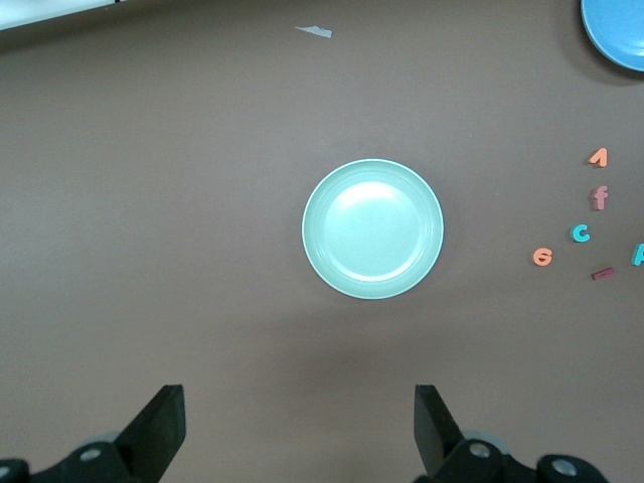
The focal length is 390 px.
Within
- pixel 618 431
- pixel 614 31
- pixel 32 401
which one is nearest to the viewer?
pixel 614 31

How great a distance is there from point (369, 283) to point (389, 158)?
18.2 cm

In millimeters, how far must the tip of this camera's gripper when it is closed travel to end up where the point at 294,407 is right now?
470

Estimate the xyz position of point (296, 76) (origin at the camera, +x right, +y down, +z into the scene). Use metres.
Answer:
(-0.041, -0.244, 0.560)

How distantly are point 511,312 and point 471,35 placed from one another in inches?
15.62

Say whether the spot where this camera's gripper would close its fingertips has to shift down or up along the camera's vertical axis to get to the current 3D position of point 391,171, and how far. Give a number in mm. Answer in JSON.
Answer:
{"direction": "up", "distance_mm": 166}

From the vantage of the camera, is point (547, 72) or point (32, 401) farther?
point (32, 401)

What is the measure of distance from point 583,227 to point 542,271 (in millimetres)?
81

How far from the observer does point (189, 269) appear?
591mm

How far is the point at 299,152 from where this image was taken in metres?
0.568

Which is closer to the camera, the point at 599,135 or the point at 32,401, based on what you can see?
the point at 599,135

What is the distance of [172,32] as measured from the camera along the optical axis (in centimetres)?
56.7

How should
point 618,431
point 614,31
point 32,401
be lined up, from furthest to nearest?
1. point 32,401
2. point 618,431
3. point 614,31

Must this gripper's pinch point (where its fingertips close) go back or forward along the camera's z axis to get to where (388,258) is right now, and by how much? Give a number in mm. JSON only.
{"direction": "forward", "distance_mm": 399}

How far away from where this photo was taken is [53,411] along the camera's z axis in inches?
24.50

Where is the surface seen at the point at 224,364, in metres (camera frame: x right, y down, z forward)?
(-0.154, 0.182, 0.598)

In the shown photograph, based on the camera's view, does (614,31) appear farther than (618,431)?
No

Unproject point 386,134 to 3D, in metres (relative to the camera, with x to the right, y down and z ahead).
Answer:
(0.088, -0.160, 0.558)

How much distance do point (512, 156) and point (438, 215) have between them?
0.139 m

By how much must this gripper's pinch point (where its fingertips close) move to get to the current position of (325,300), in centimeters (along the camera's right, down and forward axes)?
(1.1, 1.8, 41.6)

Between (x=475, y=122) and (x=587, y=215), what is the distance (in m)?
0.207

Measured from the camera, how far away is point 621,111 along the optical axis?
1.752 feet

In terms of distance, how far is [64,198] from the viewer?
1.955ft

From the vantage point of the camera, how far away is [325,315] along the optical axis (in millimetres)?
582

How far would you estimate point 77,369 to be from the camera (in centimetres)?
61.5

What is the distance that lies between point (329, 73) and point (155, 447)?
1.759 ft

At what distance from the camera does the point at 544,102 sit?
54.0 cm
